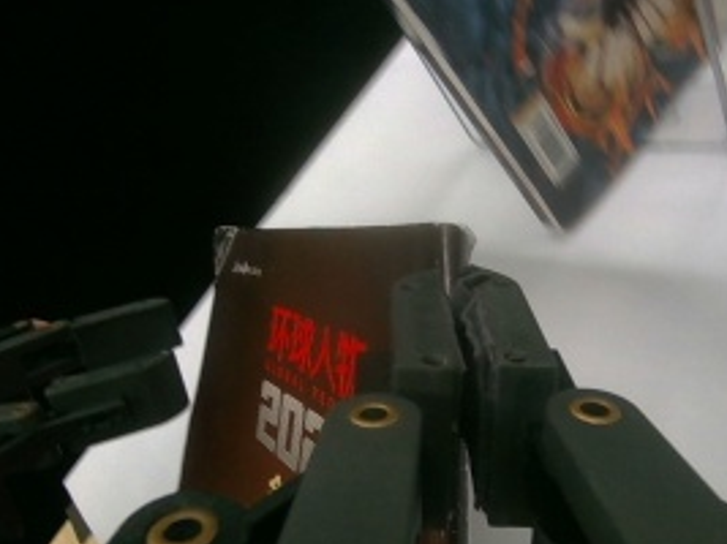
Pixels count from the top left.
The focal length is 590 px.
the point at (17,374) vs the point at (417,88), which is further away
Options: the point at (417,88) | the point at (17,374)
the point at (417,88)

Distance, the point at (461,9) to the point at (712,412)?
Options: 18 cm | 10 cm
18 cm

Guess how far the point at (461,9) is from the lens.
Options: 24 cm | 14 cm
24 cm

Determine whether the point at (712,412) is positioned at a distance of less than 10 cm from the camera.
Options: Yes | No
No

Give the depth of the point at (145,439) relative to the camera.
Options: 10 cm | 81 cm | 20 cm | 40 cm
40 cm

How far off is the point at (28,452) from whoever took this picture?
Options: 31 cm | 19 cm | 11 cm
19 cm

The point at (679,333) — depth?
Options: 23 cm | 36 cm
23 cm

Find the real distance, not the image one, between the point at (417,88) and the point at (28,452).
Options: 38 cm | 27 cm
38 cm

